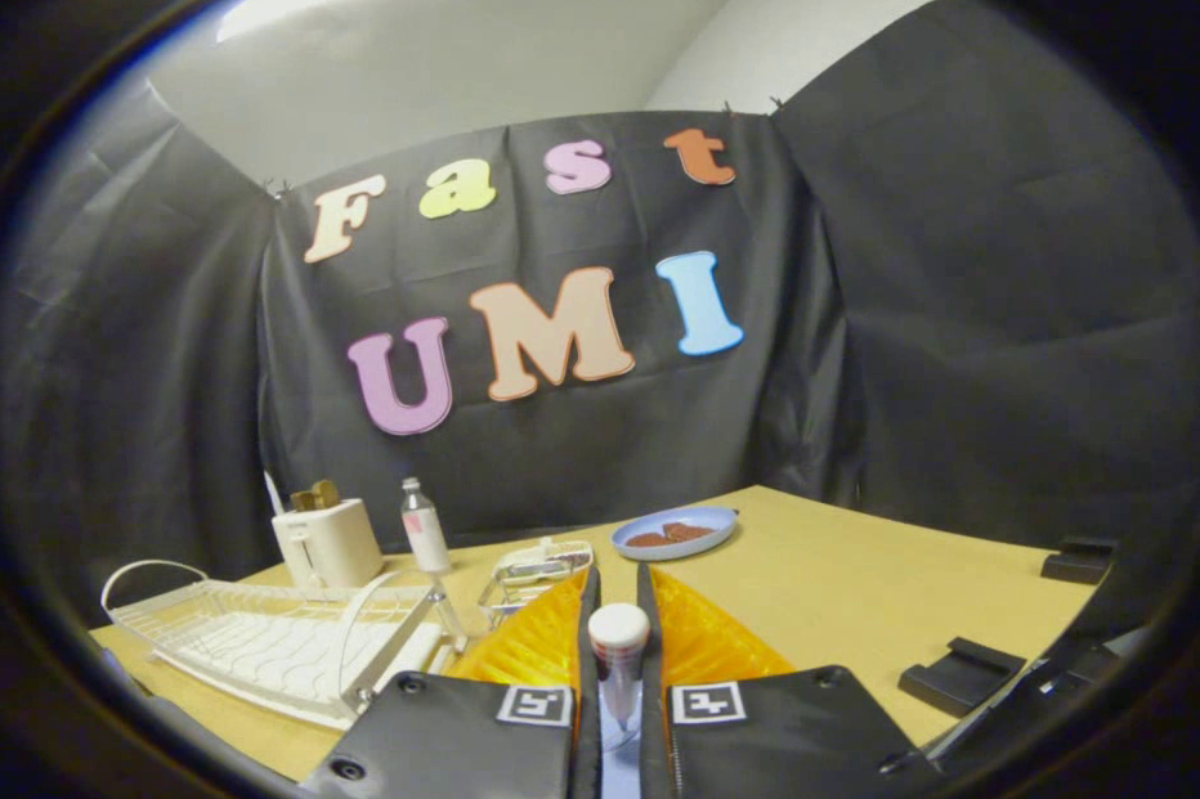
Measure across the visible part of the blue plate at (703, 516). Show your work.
Actual span ≈ 19.8 cm
Edge pixels: (615, 547), (735, 520)
Apparent span = √((735 − 615)² + (547 − 520)²) = 123 px
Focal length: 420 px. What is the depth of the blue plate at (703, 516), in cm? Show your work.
Distance from the camera = focal length × actual span ÷ apparent span = 420 × 19.8 ÷ 123 = 67.6 cm
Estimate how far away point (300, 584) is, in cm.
47.4
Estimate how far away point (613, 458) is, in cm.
100.5
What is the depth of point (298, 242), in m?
0.956
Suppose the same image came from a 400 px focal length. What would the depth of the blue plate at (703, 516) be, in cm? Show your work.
Distance from the camera = focal length × actual span ÷ apparent span = 400 × 19.8 ÷ 123 = 64.4 cm
